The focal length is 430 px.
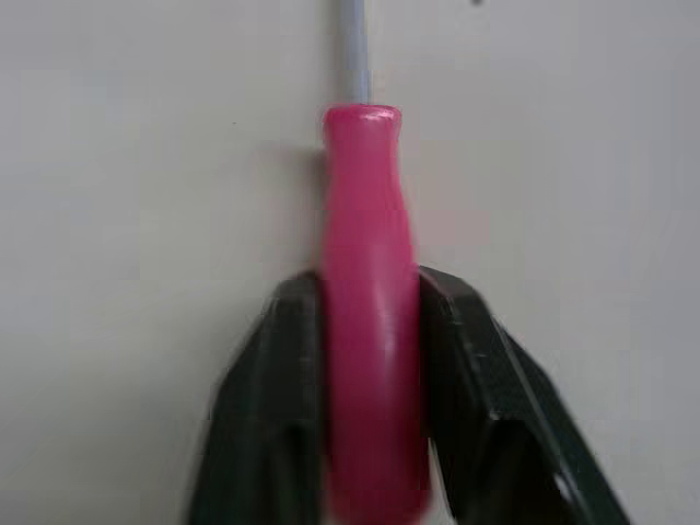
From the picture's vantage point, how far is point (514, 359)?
0.208 ft

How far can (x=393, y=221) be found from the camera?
88 mm

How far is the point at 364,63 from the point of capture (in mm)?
109

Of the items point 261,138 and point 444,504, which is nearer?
point 444,504

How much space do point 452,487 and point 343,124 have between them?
74mm

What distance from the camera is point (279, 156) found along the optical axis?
103 mm

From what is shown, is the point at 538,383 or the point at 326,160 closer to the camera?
the point at 538,383

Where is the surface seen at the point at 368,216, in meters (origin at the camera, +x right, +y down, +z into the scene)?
(0.003, -0.009, 0.087)

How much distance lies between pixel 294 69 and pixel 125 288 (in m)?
0.067

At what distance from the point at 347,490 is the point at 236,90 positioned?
9.4 centimetres

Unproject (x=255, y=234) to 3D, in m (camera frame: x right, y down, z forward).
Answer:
(-0.022, -0.006, 0.099)

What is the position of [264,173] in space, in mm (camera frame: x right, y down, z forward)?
(-21, -21, 103)

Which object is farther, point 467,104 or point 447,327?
point 467,104

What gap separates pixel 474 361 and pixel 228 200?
6.8 cm

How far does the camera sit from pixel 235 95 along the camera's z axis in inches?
4.26

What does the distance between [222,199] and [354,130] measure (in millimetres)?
35

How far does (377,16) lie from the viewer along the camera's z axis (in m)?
0.112

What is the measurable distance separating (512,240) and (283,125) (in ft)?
0.200

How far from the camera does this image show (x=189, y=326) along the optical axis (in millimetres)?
93

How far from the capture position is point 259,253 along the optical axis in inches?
3.82

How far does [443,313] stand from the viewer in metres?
0.072
